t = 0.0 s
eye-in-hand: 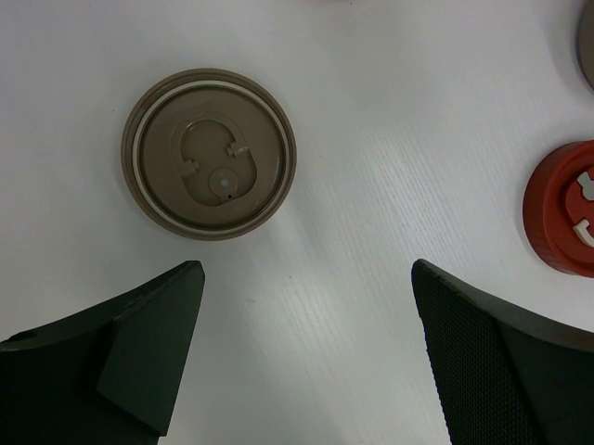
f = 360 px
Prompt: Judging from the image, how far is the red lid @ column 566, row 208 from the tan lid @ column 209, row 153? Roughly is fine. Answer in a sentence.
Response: They're about 282 mm apart.

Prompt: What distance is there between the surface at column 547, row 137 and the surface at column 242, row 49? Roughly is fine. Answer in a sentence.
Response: That's roughly 258 mm.

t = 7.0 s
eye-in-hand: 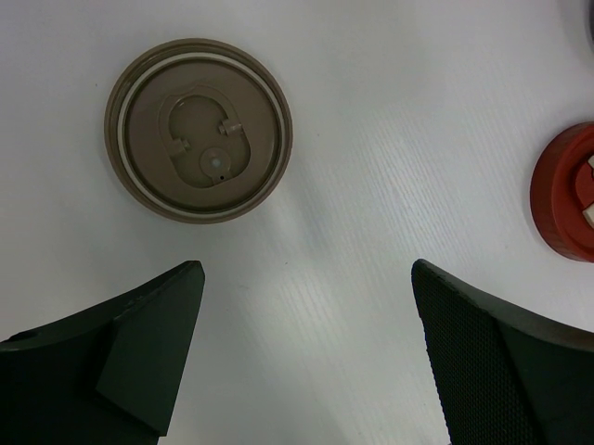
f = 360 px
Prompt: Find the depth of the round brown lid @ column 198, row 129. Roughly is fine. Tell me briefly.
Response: 240 mm or so.

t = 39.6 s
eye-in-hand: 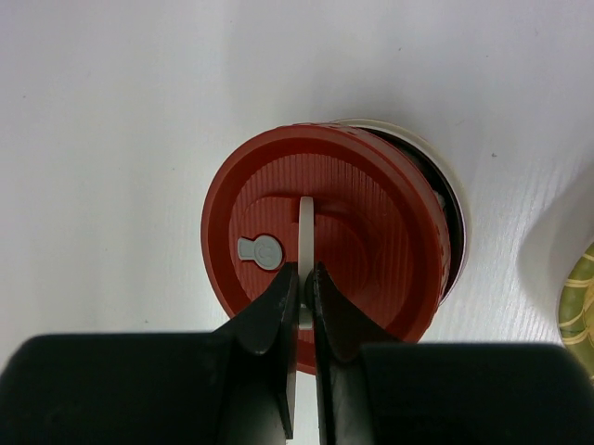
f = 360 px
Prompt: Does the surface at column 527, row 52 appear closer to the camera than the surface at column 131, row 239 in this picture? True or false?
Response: true

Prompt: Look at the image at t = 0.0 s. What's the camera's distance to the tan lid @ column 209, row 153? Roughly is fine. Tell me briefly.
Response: Estimated at 256 mm.

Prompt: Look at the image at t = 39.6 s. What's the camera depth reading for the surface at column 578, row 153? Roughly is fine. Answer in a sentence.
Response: The depth is 188 mm.

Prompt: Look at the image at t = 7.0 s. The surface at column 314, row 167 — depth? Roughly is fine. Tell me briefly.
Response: Approximately 258 mm.

